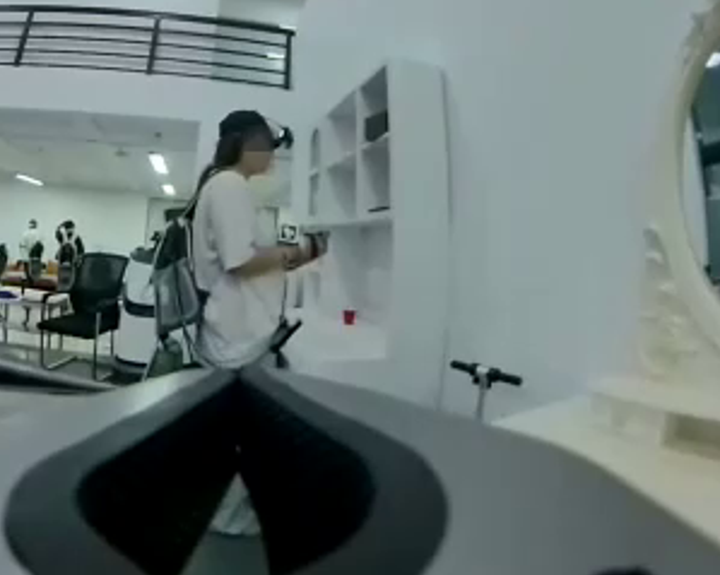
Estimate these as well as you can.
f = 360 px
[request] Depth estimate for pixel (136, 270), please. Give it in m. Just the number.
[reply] 2.13
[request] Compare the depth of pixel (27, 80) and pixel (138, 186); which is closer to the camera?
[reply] pixel (27, 80)
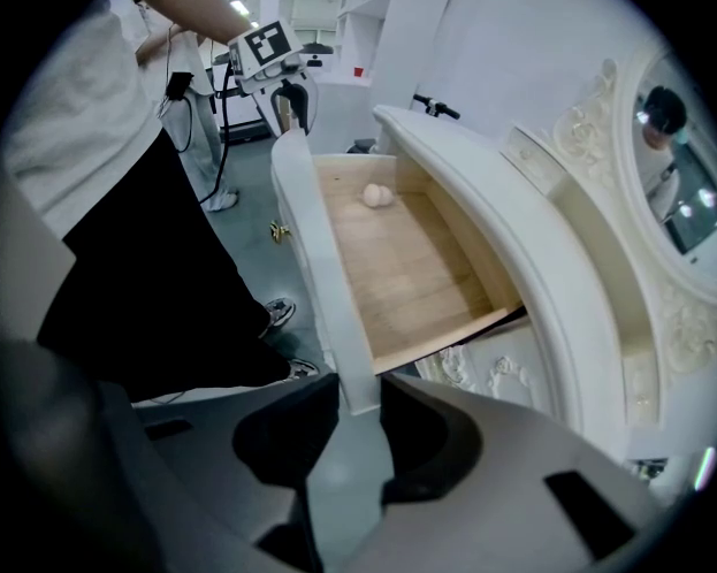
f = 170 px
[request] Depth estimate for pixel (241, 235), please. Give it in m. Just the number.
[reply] 0.93
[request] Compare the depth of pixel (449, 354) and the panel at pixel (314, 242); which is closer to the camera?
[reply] panel at pixel (314, 242)
